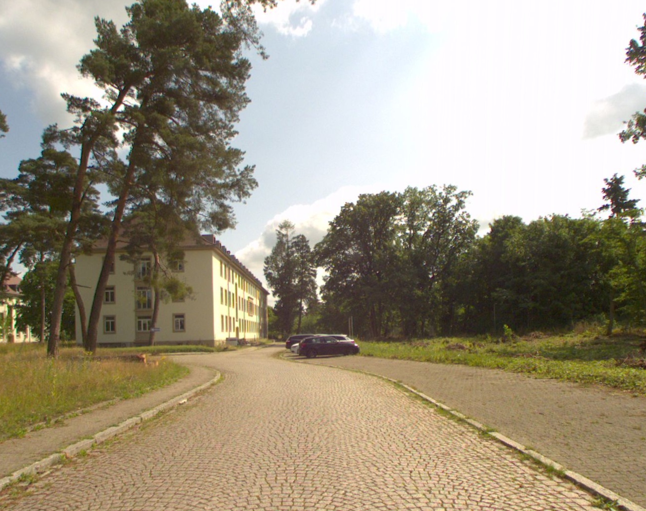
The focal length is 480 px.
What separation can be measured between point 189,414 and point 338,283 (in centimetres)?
6848

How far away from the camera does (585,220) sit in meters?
65.2

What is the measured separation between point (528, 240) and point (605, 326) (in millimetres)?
18262

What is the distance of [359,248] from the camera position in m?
80.2

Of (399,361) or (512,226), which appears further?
(512,226)

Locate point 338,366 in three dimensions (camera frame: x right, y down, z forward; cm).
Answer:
(74, 553, 2372)

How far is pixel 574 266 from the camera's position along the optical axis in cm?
6267

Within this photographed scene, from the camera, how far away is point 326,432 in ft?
23.9

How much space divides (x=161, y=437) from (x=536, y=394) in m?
8.59

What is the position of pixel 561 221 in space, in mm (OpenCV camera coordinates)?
(30398, -4003, 64699)

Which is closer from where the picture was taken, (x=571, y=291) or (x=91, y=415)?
(x=91, y=415)

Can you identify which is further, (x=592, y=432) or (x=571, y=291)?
(x=571, y=291)

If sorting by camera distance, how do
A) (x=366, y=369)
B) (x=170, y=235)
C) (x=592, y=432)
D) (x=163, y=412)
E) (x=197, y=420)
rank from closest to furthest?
(x=592, y=432), (x=197, y=420), (x=163, y=412), (x=366, y=369), (x=170, y=235)

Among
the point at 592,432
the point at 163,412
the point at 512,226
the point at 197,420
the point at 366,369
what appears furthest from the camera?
the point at 512,226

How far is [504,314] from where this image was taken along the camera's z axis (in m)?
73.5

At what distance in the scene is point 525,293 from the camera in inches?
2739

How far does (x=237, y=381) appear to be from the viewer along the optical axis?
16.1 m

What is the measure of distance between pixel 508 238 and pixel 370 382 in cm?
6693

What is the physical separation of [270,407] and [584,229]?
65.6 metres

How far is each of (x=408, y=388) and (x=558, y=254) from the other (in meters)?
59.0

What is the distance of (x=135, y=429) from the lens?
7.97m

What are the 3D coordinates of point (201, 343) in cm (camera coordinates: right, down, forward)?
(-1448, 1022, 5560)

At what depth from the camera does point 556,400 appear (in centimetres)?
1018
